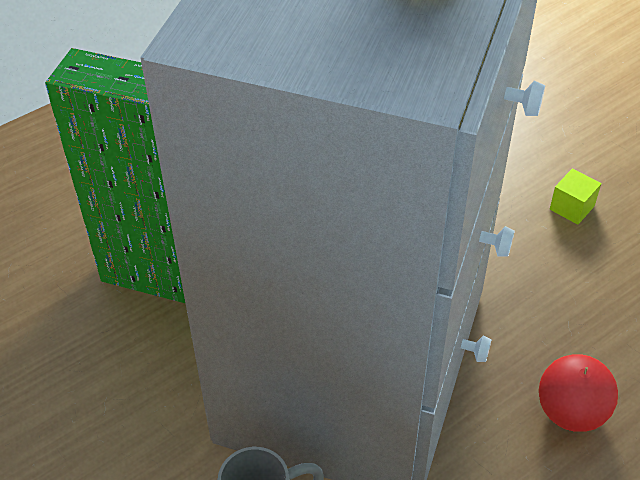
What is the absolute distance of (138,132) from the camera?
3.174 feet

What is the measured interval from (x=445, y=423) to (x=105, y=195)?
0.437 meters

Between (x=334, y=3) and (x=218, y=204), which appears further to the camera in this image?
(x=218, y=204)

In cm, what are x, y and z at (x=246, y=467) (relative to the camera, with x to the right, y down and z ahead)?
(-7.0, 21.8, 95.2)

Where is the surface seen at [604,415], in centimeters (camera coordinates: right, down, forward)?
(29.0, 17.9, 101.2)

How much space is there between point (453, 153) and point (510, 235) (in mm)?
268

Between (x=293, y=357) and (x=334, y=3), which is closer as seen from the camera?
(x=334, y=3)

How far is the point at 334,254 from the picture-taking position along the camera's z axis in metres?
0.745

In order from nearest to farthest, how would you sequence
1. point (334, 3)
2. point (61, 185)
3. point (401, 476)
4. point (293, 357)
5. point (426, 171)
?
point (426, 171) → point (334, 3) → point (293, 357) → point (401, 476) → point (61, 185)

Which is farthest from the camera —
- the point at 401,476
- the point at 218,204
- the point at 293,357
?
the point at 401,476

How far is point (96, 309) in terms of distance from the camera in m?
1.164

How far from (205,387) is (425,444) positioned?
0.218m

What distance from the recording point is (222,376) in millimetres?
937

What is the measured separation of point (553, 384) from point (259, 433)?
0.304m

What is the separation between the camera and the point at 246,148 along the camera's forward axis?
69.1 cm

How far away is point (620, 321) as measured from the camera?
1147 millimetres

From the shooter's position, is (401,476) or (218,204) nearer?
(218,204)

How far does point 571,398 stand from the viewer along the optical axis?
1.006m

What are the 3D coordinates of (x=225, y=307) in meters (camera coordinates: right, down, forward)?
(-0.081, 0.058, 0.848)

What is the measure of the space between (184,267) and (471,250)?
0.784 feet

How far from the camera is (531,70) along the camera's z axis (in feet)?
4.721

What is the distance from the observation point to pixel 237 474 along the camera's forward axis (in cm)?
95.3

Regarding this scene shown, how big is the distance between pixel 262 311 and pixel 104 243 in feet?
1.175
